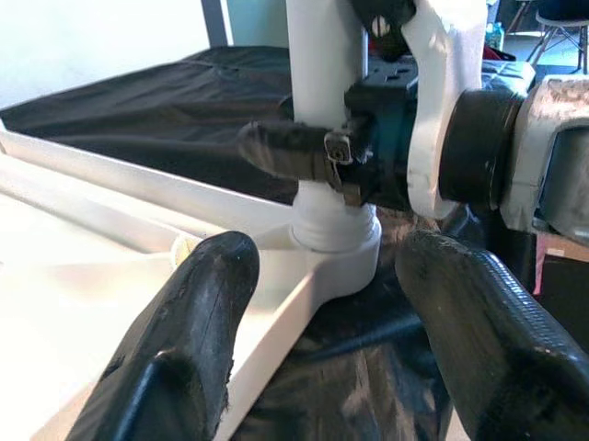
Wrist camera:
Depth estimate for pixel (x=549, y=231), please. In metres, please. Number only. 0.132
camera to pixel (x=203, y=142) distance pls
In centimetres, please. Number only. 35.4
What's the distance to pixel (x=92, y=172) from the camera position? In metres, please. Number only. 0.308
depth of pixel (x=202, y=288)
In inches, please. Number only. 2.8
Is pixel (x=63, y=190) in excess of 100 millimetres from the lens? yep
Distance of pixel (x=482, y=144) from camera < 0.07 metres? nope
